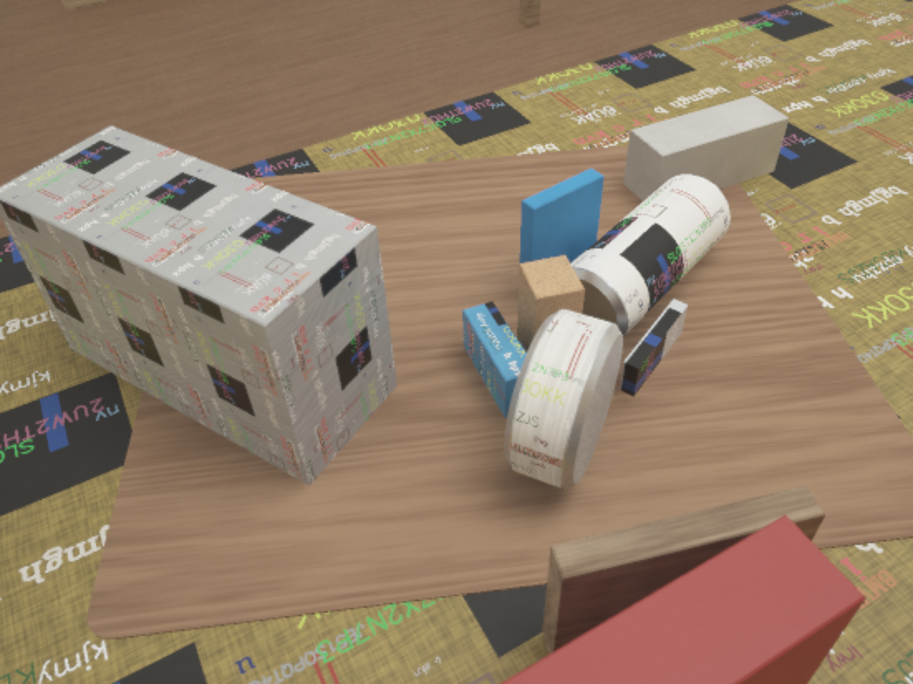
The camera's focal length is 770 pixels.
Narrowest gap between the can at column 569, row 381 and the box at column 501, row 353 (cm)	0.5
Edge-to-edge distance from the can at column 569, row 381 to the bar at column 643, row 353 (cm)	1.4
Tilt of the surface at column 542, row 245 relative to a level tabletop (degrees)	90
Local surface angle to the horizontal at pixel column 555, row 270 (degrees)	0
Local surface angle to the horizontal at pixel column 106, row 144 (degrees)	0
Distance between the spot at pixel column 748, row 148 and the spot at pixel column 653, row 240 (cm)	16.4
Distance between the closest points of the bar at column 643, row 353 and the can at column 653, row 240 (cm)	0.7
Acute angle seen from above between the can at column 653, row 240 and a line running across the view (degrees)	48
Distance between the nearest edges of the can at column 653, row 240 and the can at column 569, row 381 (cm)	3.2
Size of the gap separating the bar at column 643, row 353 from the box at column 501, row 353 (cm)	5.0
